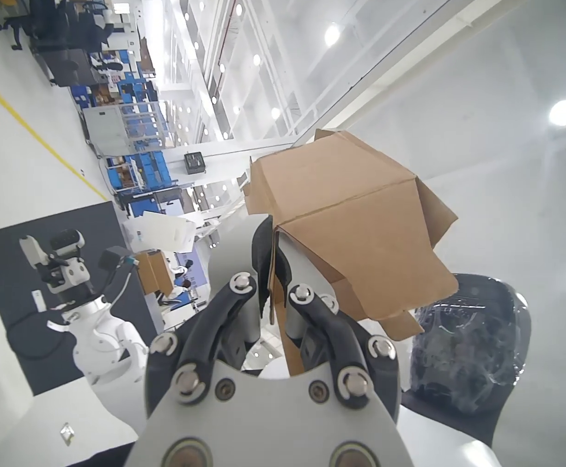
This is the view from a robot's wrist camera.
### What's the camera depth reading for the point at (106, 420) in m?
about 1.77 meters

### I'd like the distance from the camera to the point at (252, 82). Give it in m.
about 7.07 meters

### Estimate depth: the point at (76, 52). Give it in m.
about 2.70 meters

### Measure the point at (283, 17) to the point at (76, 52), straight line. Give it in m.
about 4.94 meters

### Say which is more distant from the camera: the point at (228, 101) or the point at (283, 17).
the point at (228, 101)

